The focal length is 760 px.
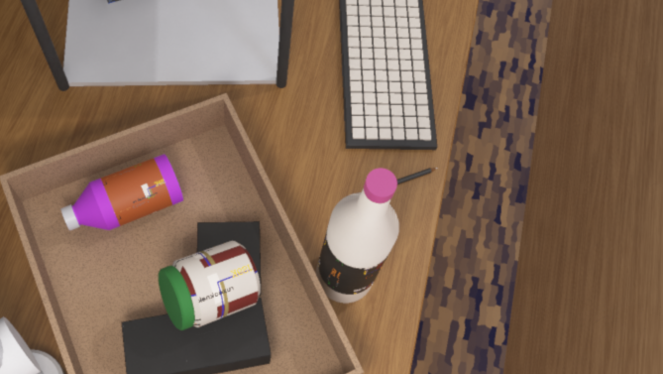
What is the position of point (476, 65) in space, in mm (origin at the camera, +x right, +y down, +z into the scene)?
(406, -339, 2142)

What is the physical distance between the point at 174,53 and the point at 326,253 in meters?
0.410

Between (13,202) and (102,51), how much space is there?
279 millimetres

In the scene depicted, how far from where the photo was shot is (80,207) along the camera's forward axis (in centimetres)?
94.7

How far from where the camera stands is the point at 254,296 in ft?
2.867

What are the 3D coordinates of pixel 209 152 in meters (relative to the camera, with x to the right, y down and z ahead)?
(-0.168, -0.048, 1.051)

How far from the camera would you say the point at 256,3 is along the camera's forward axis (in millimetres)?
1148

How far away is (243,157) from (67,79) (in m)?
0.275

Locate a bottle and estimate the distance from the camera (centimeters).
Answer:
(125, 195), 94.6 centimeters

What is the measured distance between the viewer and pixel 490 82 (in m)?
2.124

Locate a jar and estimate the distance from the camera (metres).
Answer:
(209, 285), 0.842 metres

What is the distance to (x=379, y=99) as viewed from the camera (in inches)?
43.12

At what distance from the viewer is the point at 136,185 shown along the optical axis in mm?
951

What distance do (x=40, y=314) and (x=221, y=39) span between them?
45.8cm

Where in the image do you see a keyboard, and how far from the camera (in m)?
[385,62], 1.121 m

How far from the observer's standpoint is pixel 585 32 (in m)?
1.834

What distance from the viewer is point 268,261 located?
3.274 feet
